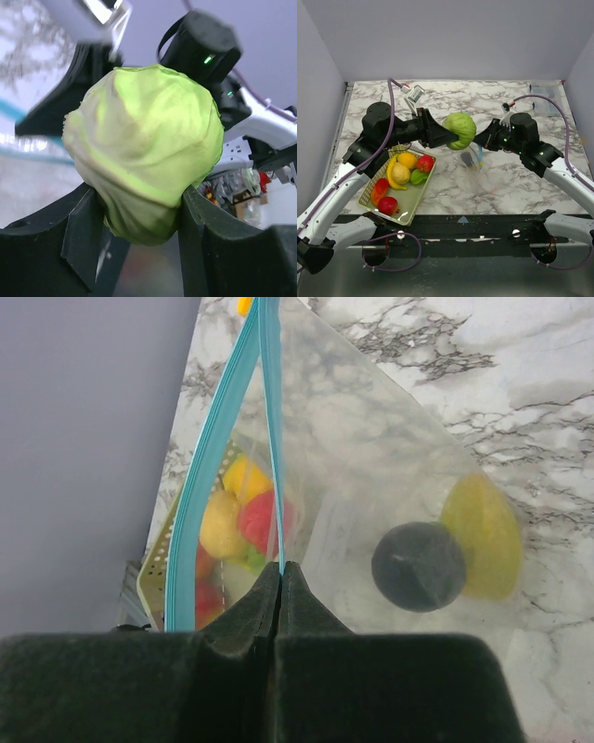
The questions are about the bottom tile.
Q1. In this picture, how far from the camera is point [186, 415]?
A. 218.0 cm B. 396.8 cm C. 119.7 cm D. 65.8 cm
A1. D

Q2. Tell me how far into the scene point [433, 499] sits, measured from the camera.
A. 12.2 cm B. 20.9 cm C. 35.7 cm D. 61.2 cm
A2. C

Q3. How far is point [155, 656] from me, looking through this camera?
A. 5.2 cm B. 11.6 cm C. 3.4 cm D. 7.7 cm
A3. C

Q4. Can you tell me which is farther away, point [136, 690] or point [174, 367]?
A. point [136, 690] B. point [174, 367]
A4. B

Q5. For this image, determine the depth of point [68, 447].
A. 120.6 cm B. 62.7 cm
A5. B

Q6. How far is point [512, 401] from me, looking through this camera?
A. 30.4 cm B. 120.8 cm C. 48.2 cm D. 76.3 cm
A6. A

